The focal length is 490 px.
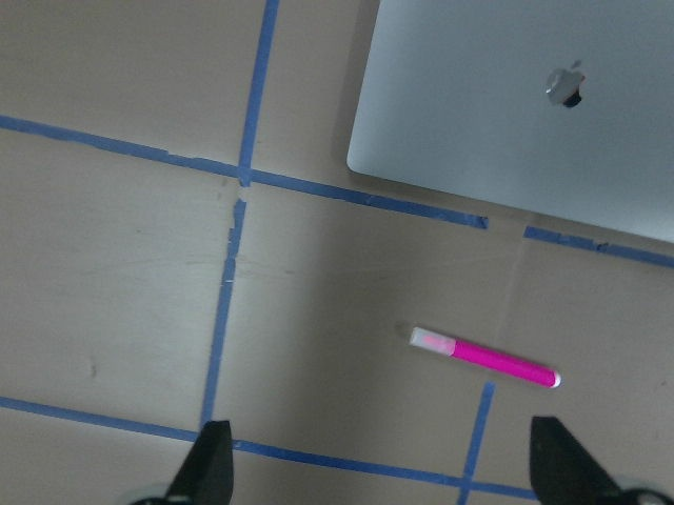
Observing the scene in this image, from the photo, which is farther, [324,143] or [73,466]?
[73,466]

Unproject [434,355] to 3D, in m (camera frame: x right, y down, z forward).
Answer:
(0.083, 0.088, 0.427)

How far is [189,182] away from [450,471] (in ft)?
1.130

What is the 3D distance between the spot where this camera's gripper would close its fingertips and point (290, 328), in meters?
0.268

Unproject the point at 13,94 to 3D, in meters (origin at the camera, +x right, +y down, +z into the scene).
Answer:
(-0.261, -0.128, 0.389)

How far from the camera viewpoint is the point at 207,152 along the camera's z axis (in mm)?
398

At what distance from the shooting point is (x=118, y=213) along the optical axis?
0.405 m

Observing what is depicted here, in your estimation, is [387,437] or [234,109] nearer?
[234,109]

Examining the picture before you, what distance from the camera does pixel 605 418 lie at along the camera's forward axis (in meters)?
0.439

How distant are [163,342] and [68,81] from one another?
0.226 m

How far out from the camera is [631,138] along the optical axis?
1.285 feet

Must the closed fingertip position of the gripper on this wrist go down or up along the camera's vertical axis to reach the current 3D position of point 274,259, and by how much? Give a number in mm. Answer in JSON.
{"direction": "up", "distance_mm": 53}

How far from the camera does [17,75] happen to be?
38.6 centimetres

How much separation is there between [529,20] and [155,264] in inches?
14.07

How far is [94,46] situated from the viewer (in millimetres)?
384

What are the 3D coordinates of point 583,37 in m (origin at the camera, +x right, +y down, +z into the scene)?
(0.189, -0.169, 0.378)

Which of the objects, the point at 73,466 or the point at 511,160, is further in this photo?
the point at 73,466

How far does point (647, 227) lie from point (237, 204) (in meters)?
0.340

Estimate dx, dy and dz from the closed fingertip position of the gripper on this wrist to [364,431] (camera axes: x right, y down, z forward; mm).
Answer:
(10, 102, 278)

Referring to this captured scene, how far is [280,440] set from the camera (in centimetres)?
43.8

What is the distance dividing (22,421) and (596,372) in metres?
0.511

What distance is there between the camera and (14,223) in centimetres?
40.5

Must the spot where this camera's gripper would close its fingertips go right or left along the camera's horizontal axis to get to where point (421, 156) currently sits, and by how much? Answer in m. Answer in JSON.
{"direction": "right", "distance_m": 0.053}

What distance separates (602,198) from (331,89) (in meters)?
0.238

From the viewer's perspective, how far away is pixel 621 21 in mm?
376
